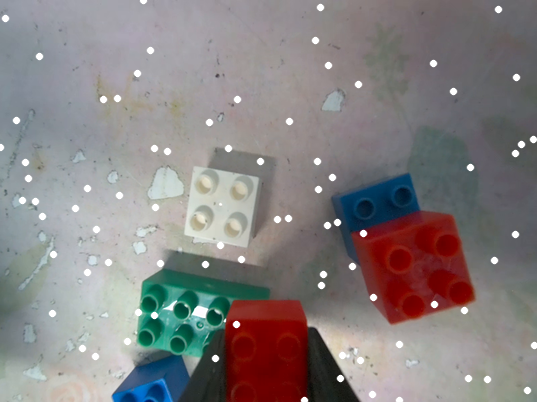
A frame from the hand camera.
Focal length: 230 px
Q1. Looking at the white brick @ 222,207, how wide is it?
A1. around 3.2 cm

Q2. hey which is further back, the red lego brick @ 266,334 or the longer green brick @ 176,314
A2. the longer green brick

